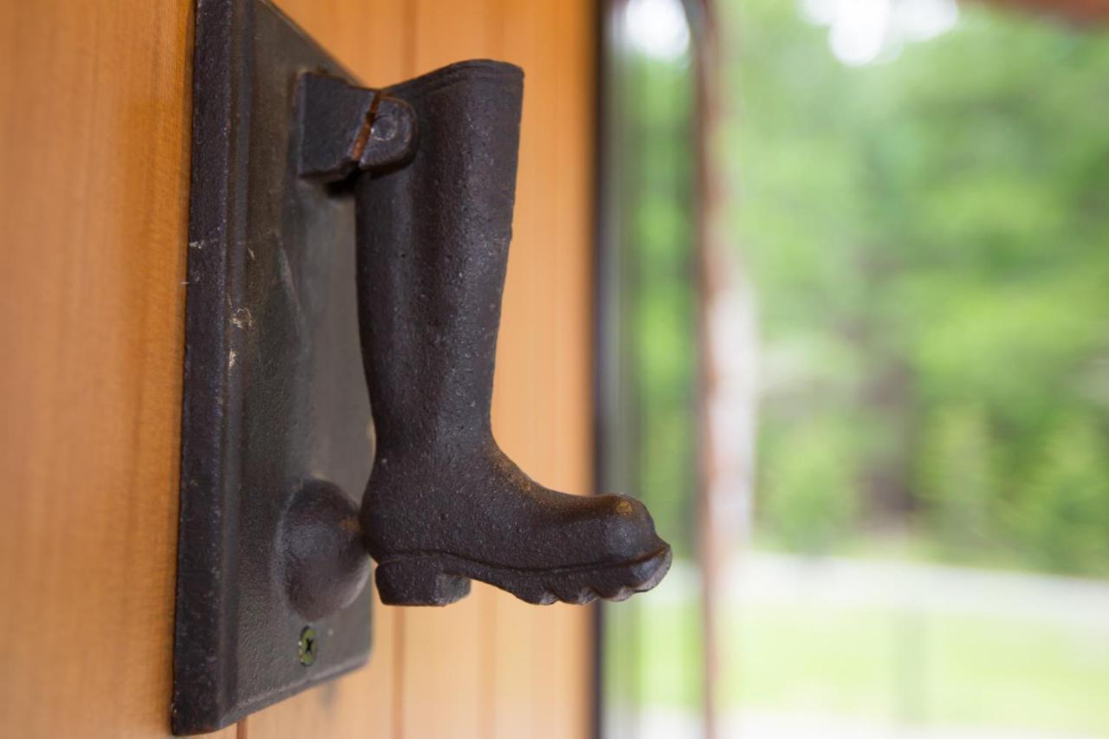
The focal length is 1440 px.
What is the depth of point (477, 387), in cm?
31.5
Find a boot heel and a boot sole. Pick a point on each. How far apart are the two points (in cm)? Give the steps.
Boot heel: at (418, 583), depth ≈ 30.9 cm
Boot sole: at (517, 581), depth ≈ 29.8 cm
Gap across the image ≈ 2.1 cm
Depth gap = 30.9 - 29.8 = 1.1 cm
Total distance = √(gap across the image² + depth gap²) = √(2.1² + 1.1²) = 2.4 cm
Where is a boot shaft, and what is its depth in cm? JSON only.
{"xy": [439, 257], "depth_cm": 31.2}
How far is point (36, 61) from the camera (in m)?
0.256
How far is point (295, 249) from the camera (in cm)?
32.4
